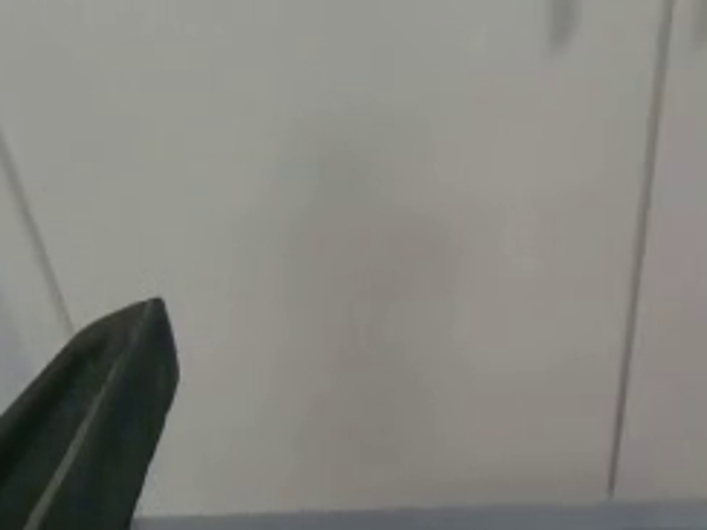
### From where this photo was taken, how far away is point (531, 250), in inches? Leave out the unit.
25.0

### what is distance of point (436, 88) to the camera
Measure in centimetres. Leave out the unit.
57.5

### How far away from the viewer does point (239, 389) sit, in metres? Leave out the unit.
0.711

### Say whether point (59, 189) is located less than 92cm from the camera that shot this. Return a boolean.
True

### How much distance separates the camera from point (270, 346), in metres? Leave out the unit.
0.687

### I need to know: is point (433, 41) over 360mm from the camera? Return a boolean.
True

